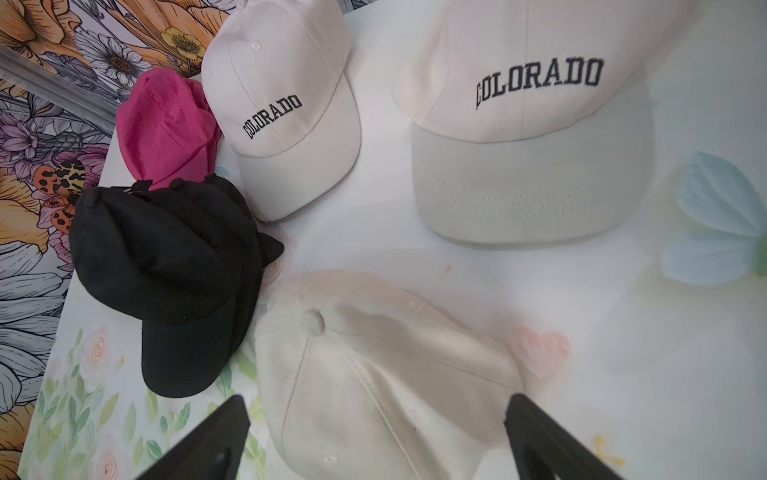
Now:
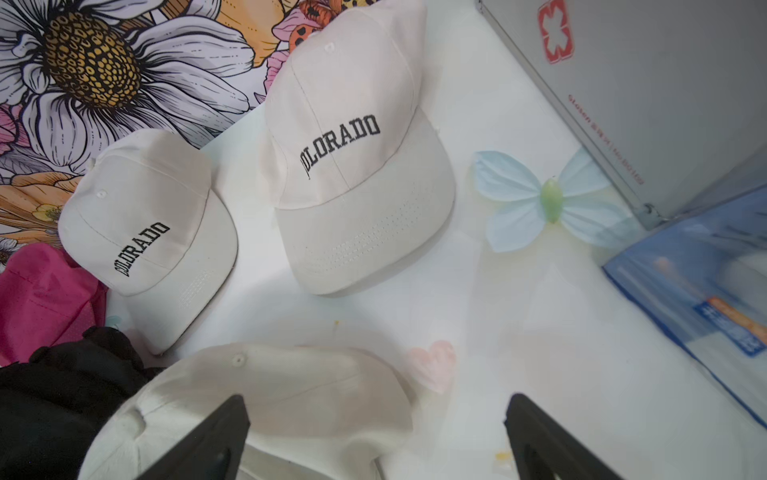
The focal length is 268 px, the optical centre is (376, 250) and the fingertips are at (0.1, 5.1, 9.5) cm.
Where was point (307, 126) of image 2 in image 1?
[513, 46]
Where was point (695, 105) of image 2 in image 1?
out of view
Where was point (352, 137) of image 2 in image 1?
[559, 79]
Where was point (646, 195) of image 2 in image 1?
out of view
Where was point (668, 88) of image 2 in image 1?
out of view
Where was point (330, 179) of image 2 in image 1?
[505, 120]
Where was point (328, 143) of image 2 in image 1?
[528, 76]
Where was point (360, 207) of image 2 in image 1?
[525, 164]
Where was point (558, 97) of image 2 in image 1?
out of view
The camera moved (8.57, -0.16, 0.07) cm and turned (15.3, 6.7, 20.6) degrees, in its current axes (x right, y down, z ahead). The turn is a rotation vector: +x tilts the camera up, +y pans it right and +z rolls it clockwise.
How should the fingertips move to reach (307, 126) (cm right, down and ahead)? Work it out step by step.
Same point in image 1: (513, 46)
Lens distortion: small
Corrected for the turn = (513, 46) rotated by (-15.3, -6.7, -20.6) degrees = (405, 123)
Disparity in x = 405 - 307 = 98 px
Pixels from centre = 405 - 376 = 29 px
Depth = (focal length * move right - pixels from centre * move ahead) / disparity = (268 * 8.57 - 29 * 0.07) / 98 = (2296.76 - 2.03) / 98 = 2294.73 / 98 = 23.4 cm
Right of the camera ≈ -6.0 cm
Down from the camera ≈ -10.2 cm
Offset = (right, down, depth) - fingertips = (-6.0, -10.2, 23.4) - (0.1, 5.1, 9.5) = (-6.1, -15.3, 13.9) cm
Would the fingertips close on that exact spot? no
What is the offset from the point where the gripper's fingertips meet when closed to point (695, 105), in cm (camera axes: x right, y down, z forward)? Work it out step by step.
Same point in image 1: out of view, so can't triangulate
Depth by eye ≈ 10.8 cm
Right of the camera ≈ 12.8 cm
Down from the camera ≈ -5.5 cm
Offset = (right, down, depth) - fingertips = (12.8, -5.5, 10.8) - (0.1, 5.1, 9.5) = (12.7, -10.6, 1.3) cm
Would the fingertips close on that exact spot? no
